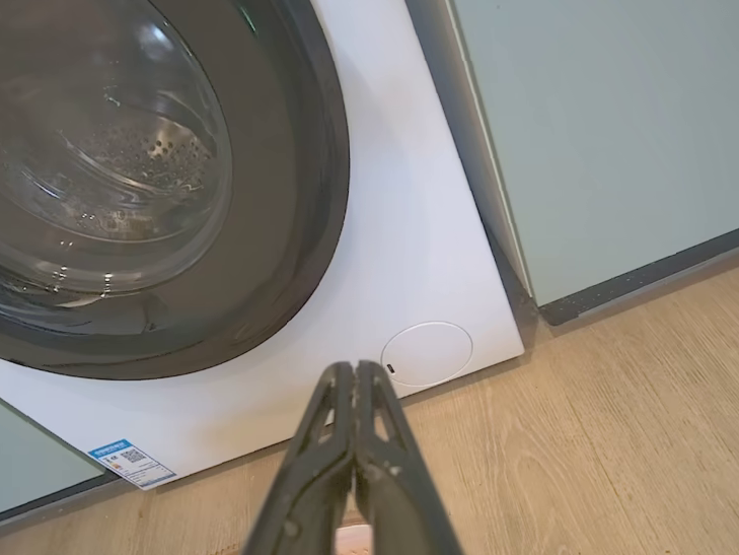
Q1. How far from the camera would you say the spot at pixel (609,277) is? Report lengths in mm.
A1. 577 mm

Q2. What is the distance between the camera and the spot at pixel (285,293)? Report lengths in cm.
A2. 46.9 cm

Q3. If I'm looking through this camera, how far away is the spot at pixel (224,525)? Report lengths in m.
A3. 0.651 m

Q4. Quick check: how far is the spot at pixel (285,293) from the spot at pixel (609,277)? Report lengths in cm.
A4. 36.9 cm

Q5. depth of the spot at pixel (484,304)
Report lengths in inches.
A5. 22.1 in

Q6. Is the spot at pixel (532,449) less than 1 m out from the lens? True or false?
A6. true

